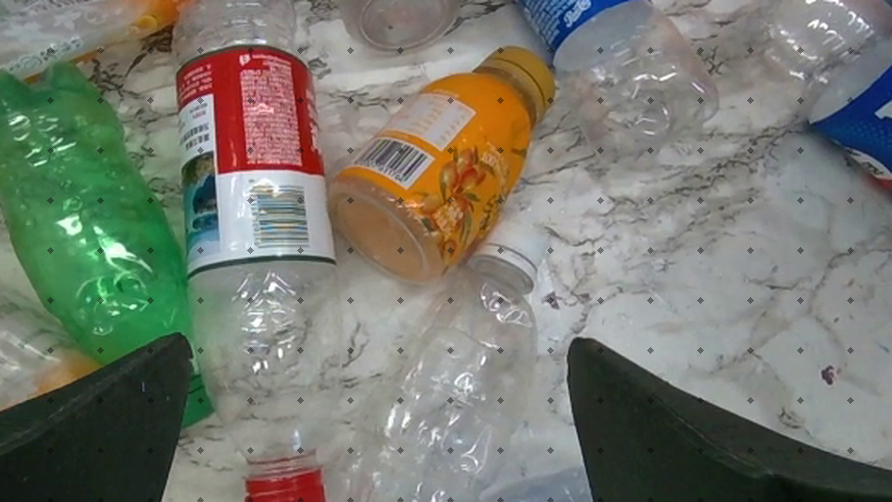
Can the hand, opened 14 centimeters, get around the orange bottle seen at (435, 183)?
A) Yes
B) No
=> A
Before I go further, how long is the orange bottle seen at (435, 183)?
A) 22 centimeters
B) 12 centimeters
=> B
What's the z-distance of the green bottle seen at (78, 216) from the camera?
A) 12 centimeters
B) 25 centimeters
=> B
